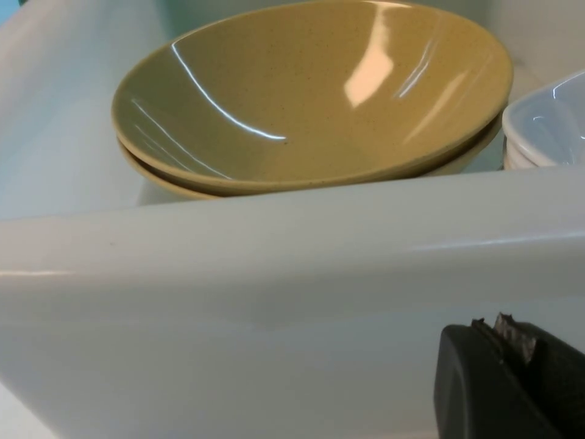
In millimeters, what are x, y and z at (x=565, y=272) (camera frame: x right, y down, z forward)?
(59, 12, 122)

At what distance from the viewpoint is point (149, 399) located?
19.4 cm

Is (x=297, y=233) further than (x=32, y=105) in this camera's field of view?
No

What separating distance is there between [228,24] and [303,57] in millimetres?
58

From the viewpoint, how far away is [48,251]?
13.0 centimetres

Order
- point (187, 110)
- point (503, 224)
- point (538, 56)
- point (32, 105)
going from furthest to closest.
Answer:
point (538, 56) → point (187, 110) → point (32, 105) → point (503, 224)

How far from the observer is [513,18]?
54.6cm

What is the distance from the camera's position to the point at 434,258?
120 millimetres

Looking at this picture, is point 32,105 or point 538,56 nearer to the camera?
point 32,105

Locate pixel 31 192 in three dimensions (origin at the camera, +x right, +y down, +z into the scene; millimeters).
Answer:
(-120, -12, 252)

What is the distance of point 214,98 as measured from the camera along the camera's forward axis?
376 mm

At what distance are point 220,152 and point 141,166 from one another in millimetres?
94

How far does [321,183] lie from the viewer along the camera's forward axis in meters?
0.224

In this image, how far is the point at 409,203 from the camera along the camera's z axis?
131mm

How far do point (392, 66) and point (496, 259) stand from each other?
0.278 meters

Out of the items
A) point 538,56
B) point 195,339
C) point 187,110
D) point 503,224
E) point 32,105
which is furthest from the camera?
point 538,56

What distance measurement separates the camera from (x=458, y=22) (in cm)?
34.2

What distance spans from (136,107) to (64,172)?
5.8 centimetres

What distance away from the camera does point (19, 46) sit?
0.274 meters

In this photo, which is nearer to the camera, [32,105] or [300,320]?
[300,320]

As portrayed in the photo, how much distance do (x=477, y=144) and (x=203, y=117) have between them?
184mm

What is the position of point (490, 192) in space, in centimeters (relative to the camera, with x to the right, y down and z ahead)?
(4.7, -0.6, 13.1)

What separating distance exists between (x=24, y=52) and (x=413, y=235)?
237 mm
